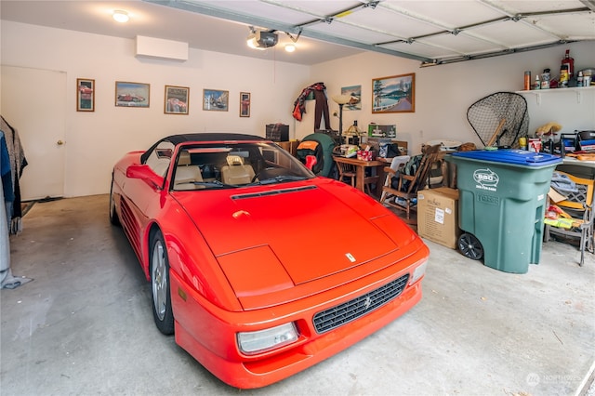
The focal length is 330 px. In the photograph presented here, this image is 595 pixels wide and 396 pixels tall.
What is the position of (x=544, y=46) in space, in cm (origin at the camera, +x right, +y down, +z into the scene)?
(287, -177, 379)

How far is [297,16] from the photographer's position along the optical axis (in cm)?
299

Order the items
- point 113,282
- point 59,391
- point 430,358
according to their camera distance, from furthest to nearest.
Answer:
point 113,282 > point 430,358 > point 59,391

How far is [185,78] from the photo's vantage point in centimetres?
617

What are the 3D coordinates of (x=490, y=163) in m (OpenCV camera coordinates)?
(1.65, -0.30, 2.78)

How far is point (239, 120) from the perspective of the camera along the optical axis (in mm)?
6926

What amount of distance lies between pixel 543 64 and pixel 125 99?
626 centimetres

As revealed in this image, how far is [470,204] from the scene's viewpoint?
3.01 meters

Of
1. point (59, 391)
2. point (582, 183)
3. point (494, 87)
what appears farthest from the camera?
point (494, 87)

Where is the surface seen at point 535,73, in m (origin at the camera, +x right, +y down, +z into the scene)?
(2.95, -1.54, 4.05)

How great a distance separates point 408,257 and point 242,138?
1653mm

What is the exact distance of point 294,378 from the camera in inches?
61.2

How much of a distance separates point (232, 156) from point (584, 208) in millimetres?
3387

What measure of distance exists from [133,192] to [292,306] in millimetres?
1965

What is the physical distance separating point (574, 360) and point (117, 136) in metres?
6.41

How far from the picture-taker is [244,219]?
1751 millimetres

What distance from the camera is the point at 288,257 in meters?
1.52

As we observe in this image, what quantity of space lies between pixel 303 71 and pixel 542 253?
608 centimetres

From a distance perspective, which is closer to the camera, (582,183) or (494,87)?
(582,183)

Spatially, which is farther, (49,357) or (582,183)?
(582,183)

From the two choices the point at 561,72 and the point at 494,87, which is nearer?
the point at 561,72

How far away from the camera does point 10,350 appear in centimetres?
173

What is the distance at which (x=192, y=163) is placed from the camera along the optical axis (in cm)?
236
